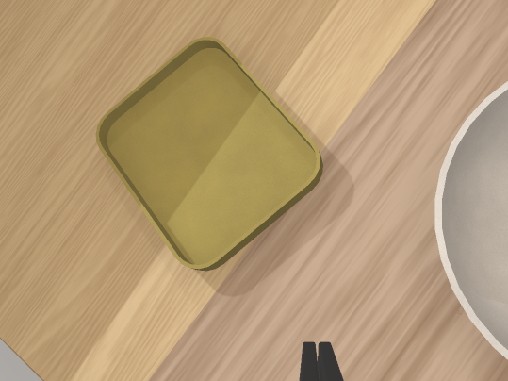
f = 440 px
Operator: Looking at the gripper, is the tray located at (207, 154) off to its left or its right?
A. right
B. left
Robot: B
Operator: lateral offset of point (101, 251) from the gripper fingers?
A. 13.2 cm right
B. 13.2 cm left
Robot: B
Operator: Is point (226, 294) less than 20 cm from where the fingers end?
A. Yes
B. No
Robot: A
